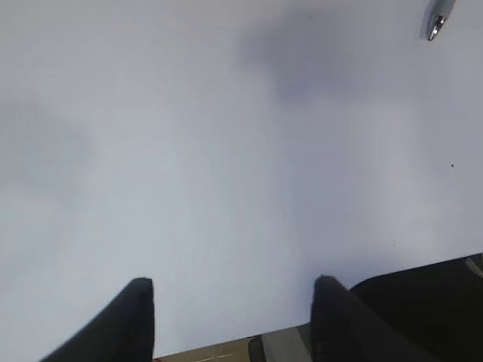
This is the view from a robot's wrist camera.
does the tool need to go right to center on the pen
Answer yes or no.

yes

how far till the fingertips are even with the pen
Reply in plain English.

Ignoring sideways offset, the pen is ahead of the fingertips along the gripper's axis by 22.5 cm.

